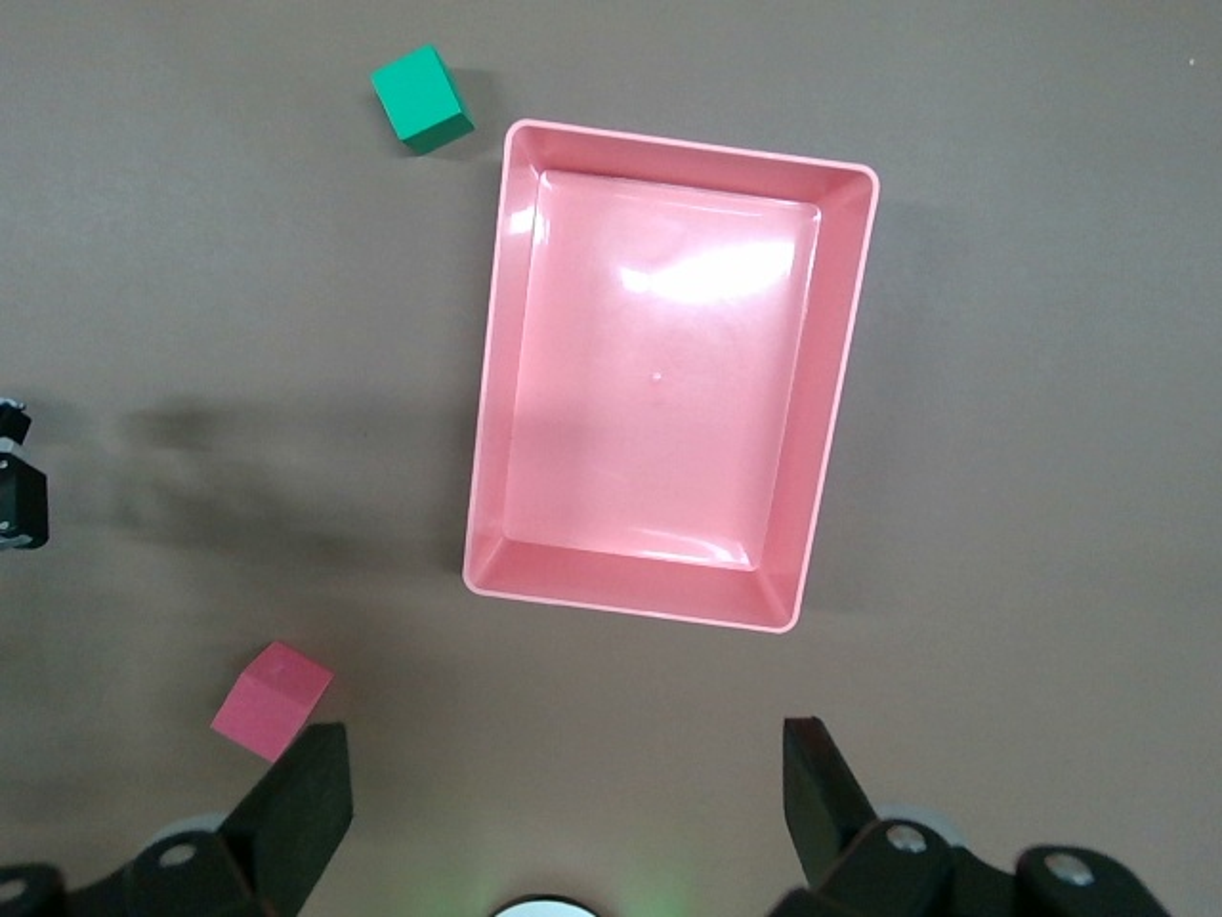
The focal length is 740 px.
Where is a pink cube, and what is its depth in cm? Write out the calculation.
Pixel: (273, 698)
Endpoints: (239, 680), (304, 719)
Size in pixels = sqrt((304 - 239)**2 + (719 - 680)**2) = 76 px
Physical size ~ 6.2 cm
Depth = focal length * physical size / size in pixels = 740 * 6.2 / 76 = 60.4 cm
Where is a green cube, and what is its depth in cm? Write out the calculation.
Pixel: (417, 94)
Endpoints: (388, 118), (453, 85)
Size in pixels = sqrt((453 - 388)**2 + (118 - 85)**2) = 73 px
Physical size ~ 5.1 cm
Depth = focal length * physical size / size in pixels = 740 * 5.1 / 73 = 51.7 cm
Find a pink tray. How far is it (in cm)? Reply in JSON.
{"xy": [676, 281], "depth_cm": 58.0}
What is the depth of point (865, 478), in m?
0.610
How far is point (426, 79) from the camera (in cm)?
50.9
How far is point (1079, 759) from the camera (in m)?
0.656
